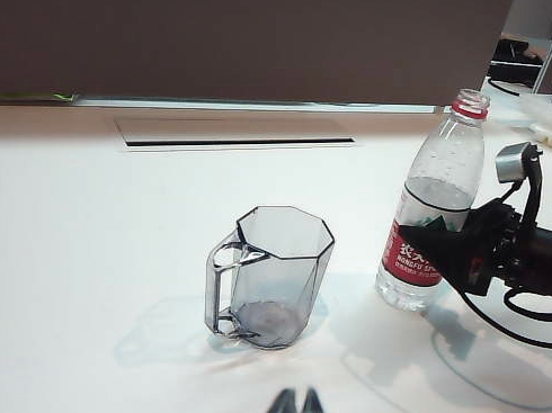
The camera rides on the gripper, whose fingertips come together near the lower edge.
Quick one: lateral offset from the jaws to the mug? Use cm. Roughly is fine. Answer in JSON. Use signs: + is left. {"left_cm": 5}
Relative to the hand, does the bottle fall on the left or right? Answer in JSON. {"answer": "right"}
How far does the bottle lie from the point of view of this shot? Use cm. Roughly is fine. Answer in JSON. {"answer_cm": 47}
